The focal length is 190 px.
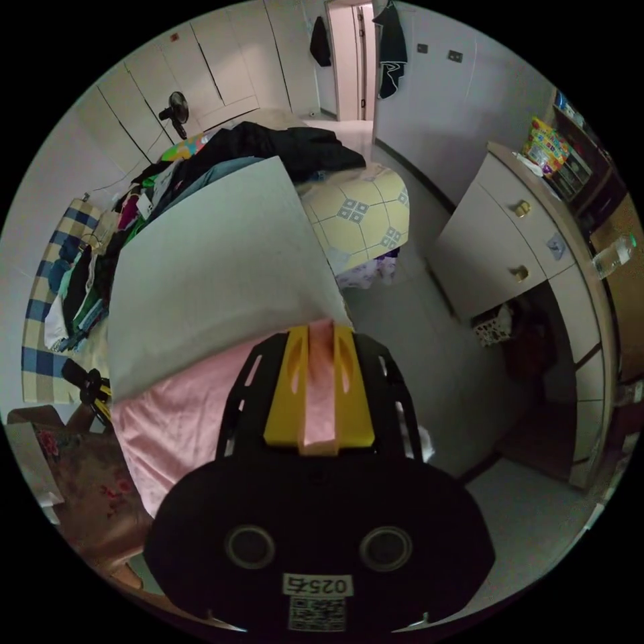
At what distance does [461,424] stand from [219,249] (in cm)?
109.9

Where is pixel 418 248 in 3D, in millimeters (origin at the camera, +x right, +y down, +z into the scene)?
(509, -436, 910)

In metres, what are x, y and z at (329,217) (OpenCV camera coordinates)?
(0.011, -0.264, 0.406)

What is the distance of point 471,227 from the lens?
47.5 cm

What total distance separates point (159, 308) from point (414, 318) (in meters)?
0.907

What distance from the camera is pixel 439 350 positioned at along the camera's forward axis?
795 mm

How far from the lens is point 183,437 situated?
0.148 m

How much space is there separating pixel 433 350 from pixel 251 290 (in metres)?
0.858

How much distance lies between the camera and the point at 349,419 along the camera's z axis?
65mm

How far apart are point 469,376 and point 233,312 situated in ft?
3.340

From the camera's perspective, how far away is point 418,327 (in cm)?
82.6

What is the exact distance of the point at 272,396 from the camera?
7.3 cm

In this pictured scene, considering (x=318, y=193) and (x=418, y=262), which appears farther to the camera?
(x=418, y=262)

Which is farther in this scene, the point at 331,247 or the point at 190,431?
the point at 331,247

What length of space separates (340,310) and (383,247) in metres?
0.393

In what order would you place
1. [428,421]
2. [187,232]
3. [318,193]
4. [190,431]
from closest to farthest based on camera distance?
1. [190,431]
2. [187,232]
3. [318,193]
4. [428,421]

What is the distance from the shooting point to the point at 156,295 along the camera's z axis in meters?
0.199

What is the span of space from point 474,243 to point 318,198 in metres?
0.546

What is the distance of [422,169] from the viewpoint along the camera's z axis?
0.923 m

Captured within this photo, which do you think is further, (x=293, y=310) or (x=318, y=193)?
(x=318, y=193)

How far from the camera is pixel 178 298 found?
192 mm

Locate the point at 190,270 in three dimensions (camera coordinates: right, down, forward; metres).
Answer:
(-0.170, -0.074, 0.199)

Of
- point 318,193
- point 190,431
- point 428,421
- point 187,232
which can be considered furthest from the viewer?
point 428,421
